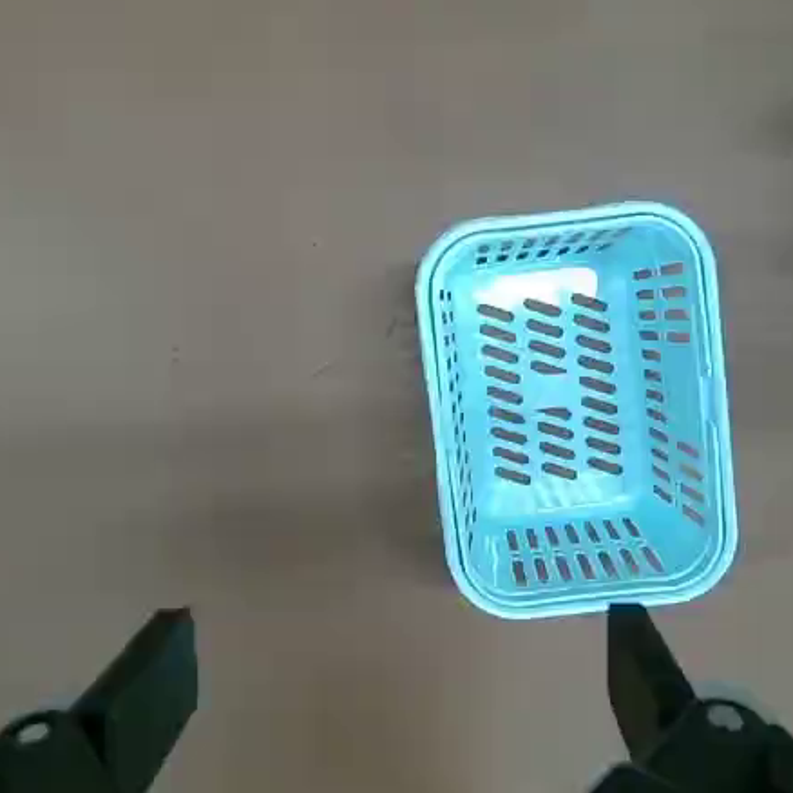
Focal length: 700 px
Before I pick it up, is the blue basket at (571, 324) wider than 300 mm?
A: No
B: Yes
A
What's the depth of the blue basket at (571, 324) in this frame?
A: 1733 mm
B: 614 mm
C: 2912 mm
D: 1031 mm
B
